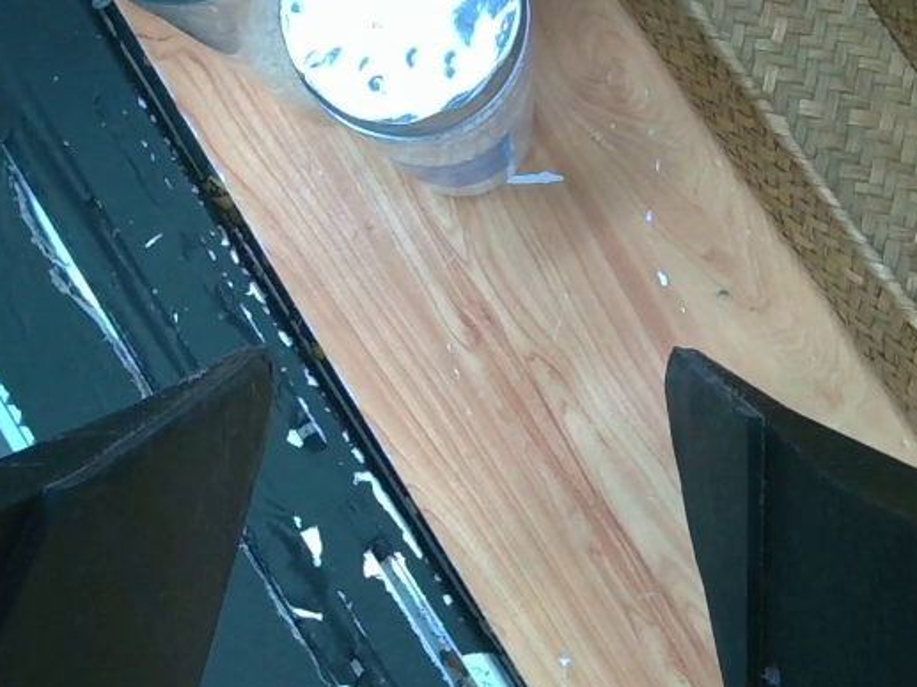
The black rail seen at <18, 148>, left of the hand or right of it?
left
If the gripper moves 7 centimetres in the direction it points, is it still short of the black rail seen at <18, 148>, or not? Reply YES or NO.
YES
